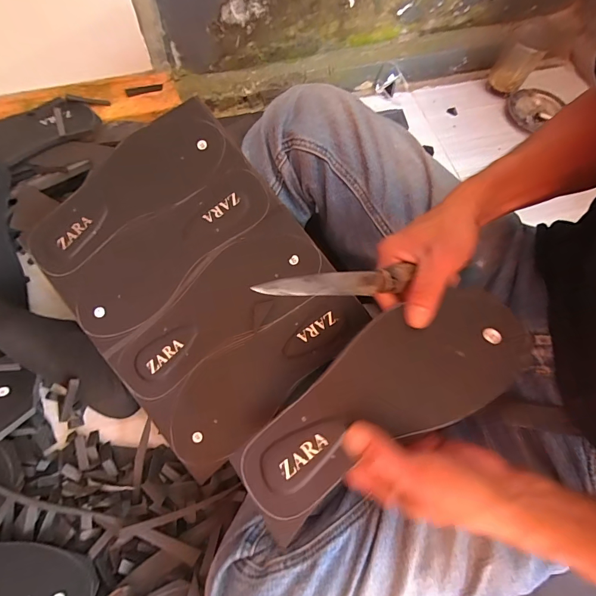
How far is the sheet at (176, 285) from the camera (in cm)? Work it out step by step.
Edge pixels: (98, 162), (287, 402)
Actual size ≈ 34.2 cm
Apparent size = √((287 − 98)² + (402 − 162)²) = 305 px
Focal length ≈ 360 px
Depth = focal length × actual size / apparent size = 360 × 34.2 / 305 = 40.4 cm
